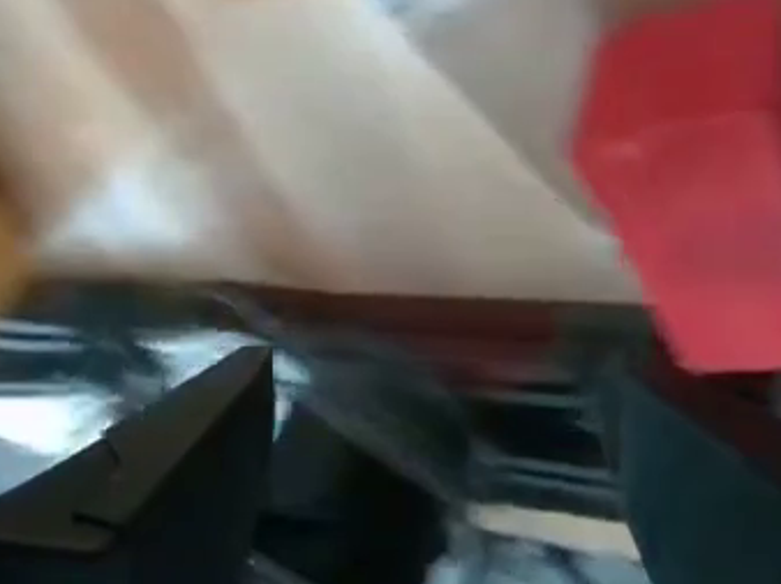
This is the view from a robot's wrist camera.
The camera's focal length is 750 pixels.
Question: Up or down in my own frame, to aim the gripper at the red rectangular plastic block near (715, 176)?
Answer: You'd move up.

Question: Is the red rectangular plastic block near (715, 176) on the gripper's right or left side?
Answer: Right, as far as I can tell.

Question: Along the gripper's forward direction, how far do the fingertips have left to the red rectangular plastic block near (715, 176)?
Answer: 13 mm more.

